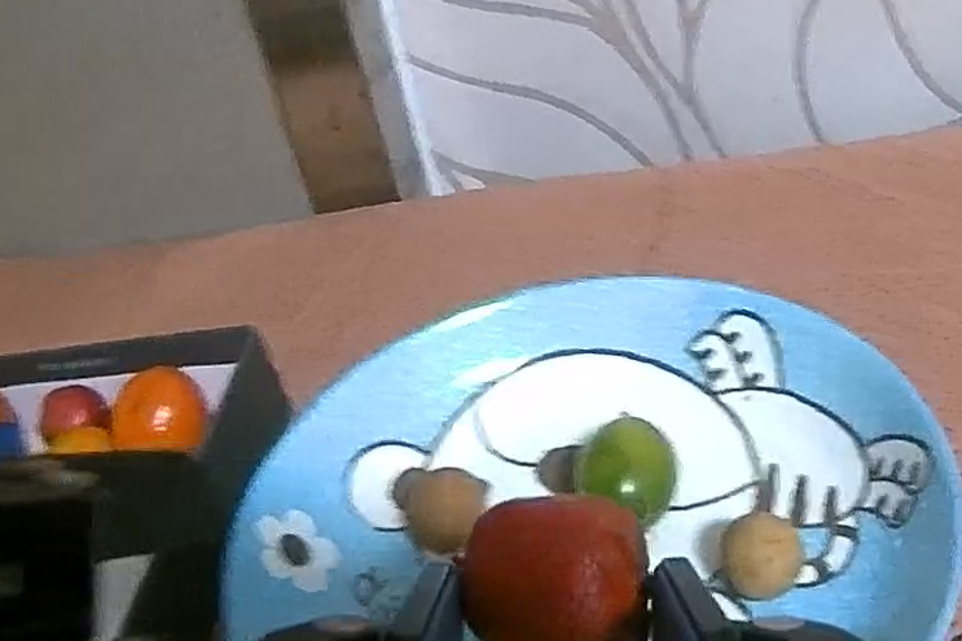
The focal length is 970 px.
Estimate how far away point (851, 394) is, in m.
0.285
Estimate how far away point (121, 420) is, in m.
0.328
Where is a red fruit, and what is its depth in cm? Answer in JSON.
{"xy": [552, 573], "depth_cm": 13.6}
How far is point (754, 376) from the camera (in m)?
0.312
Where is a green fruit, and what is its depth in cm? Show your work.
Location: (632, 468)
Edge pixels: (587, 443), (675, 488)
Span in pixels = √((675 - 587)² + (488 - 443)²) = 99 px
Actual span ≈ 2.9 cm
Distance = focal length × actual span / span in pixels = 970 × 2.9 / 99 = 28.4 cm
